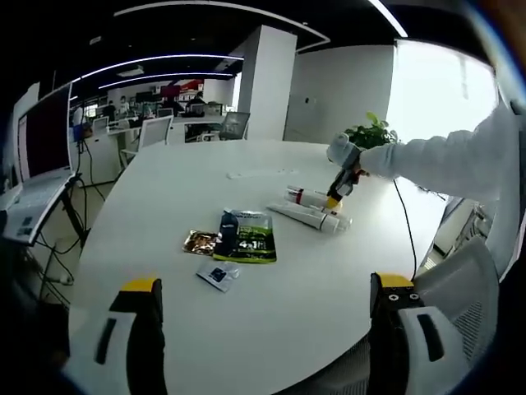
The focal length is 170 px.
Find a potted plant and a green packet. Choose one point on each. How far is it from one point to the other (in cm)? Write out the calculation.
Potted plant: at (371, 136), depth ≈ 87.7 cm
Green packet: at (245, 238), depth ≈ 34.5 cm
Difference in the image plane ≈ 82.8 cm
Depth difference = 87.7 - 34.5 = 53.2 cm
Total distance = √(difference in the image plane² + depth difference²) = √(82.8² + 53.2²) = 98.4 cm
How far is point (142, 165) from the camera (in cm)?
62.5
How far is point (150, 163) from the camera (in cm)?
65.2
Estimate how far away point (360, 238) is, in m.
0.383
